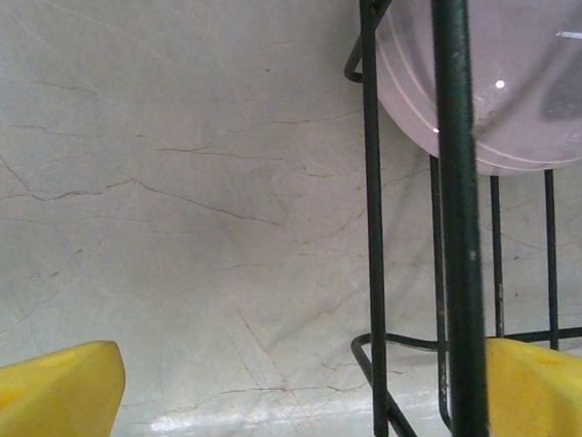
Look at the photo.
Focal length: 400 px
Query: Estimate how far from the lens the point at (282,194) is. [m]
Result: 0.166
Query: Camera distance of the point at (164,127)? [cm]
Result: 15.8
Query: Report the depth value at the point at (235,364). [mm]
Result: 161
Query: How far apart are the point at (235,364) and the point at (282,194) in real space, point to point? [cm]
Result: 7.1
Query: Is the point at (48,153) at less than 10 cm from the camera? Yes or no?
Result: no
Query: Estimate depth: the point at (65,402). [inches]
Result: 2.9
